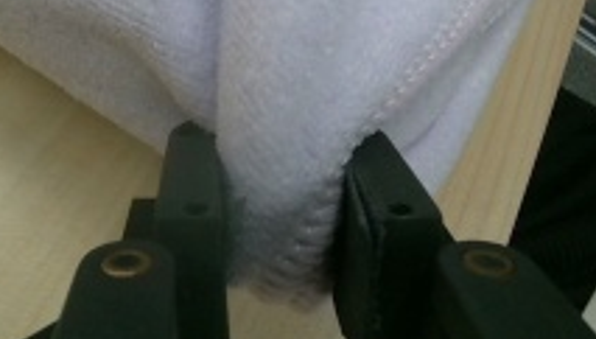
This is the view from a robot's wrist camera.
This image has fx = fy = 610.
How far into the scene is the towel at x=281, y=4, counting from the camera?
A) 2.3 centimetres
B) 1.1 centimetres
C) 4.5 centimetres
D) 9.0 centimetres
D
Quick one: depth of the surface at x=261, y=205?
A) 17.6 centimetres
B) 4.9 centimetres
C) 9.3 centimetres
C
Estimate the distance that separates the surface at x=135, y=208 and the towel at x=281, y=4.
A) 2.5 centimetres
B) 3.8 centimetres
B
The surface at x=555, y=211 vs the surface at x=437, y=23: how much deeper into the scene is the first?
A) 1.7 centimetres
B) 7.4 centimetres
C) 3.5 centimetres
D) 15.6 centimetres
D
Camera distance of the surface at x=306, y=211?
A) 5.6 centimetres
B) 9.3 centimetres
B
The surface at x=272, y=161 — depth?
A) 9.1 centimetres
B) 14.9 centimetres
A
